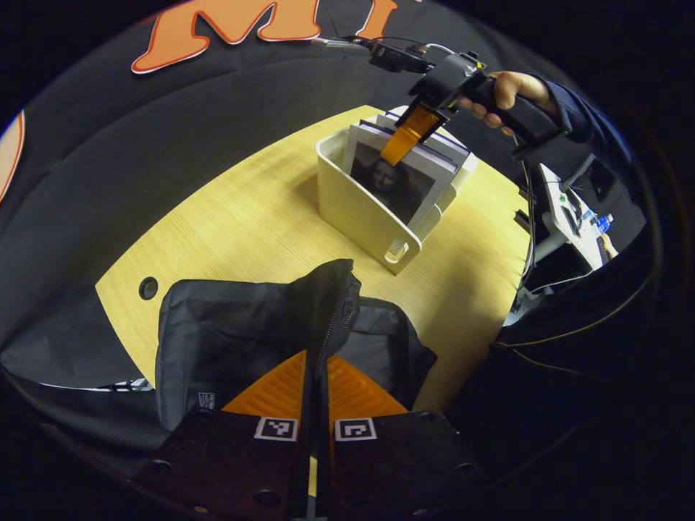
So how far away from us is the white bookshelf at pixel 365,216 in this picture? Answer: Approx. 36.5 centimetres.
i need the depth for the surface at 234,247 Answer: Approx. 41.5 centimetres.
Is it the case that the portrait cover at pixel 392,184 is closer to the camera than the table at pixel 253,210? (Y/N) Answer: Y.
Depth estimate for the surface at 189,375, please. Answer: Approx. 23.2 centimetres.
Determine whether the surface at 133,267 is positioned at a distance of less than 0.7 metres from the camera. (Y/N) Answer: Y.
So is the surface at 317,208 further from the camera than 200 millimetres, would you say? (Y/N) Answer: Y.
